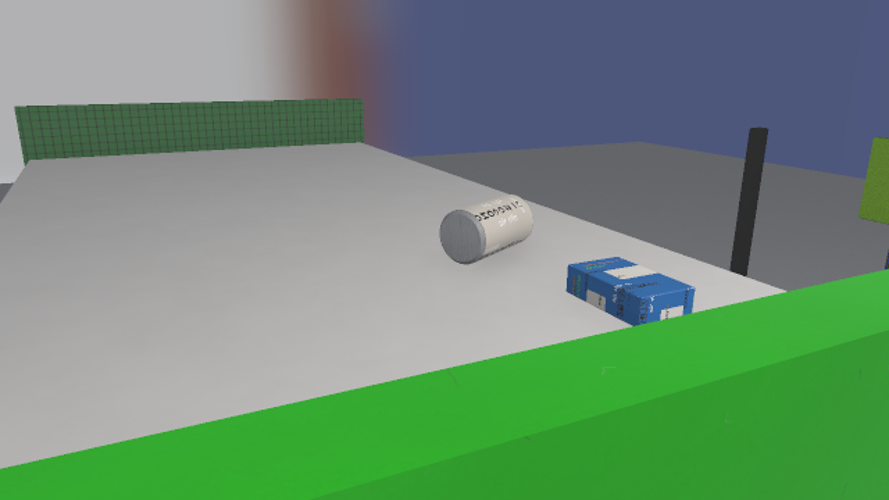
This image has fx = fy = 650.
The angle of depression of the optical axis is 17°.
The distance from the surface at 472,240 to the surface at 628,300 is 21 centimeters.
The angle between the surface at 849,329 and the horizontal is 0°.
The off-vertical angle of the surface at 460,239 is 0°.
